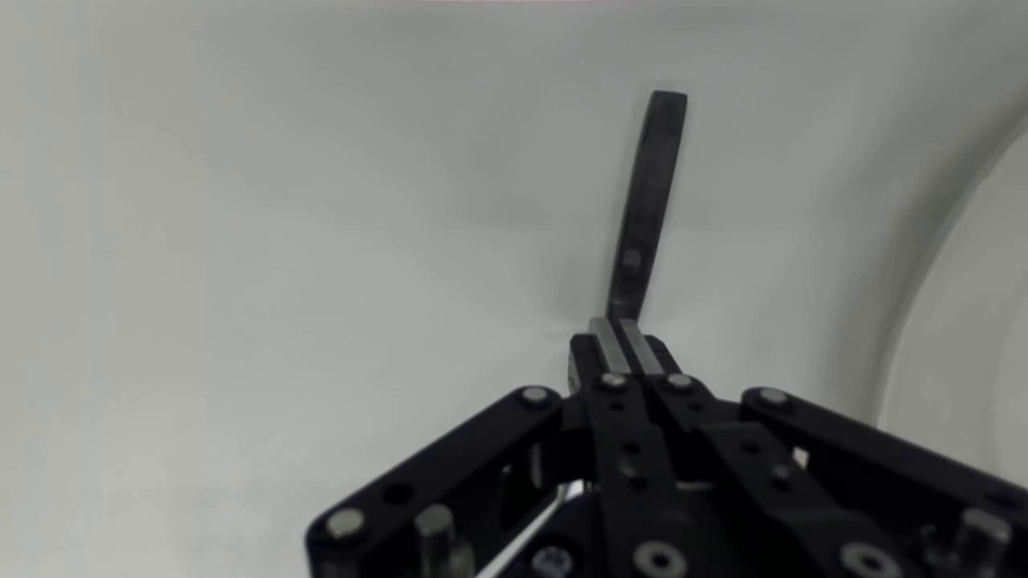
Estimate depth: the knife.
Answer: ~0.158 m.
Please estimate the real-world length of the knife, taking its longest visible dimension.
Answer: ~0.066 m.
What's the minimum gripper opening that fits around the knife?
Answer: ~0.012 m.
